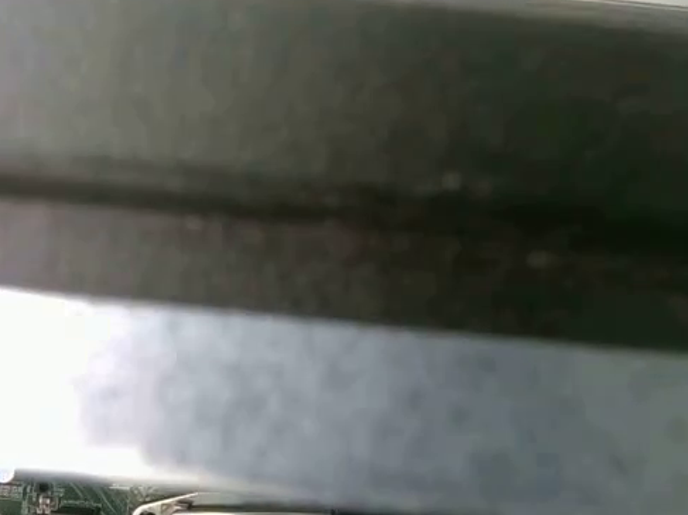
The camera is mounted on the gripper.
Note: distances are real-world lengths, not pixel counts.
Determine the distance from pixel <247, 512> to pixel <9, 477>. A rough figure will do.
7 centimeters.
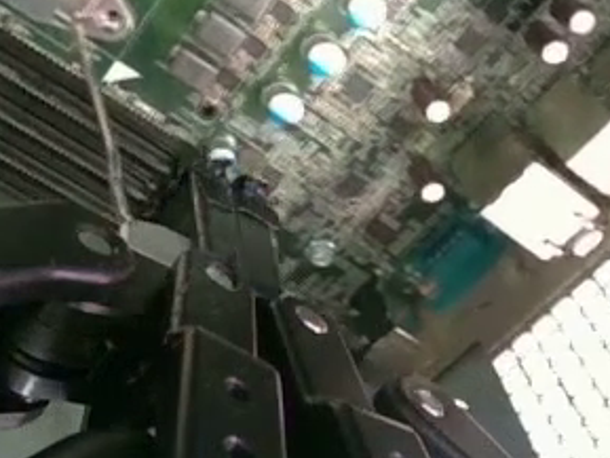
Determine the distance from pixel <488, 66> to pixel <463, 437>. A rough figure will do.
12 centimeters.
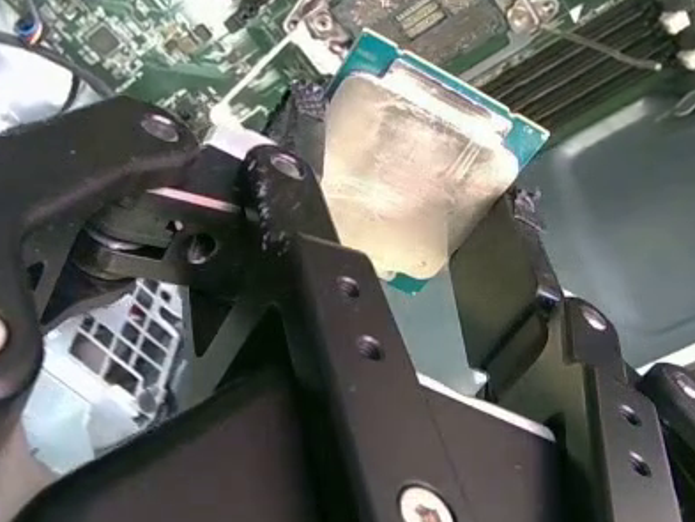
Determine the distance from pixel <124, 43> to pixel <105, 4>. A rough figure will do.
2 centimeters.
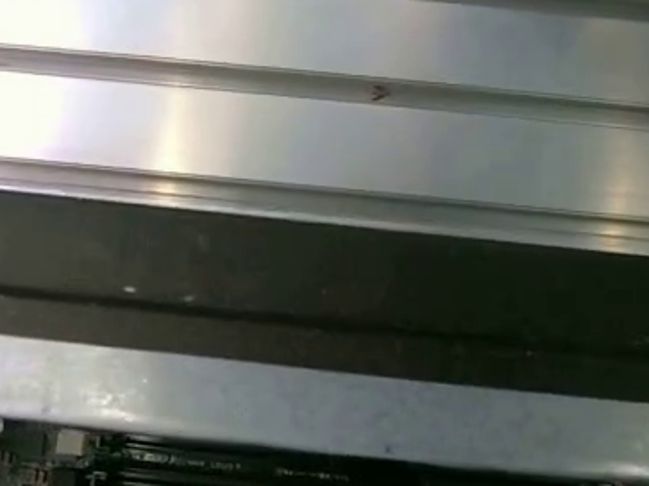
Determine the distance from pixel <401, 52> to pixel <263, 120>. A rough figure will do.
5 centimeters.
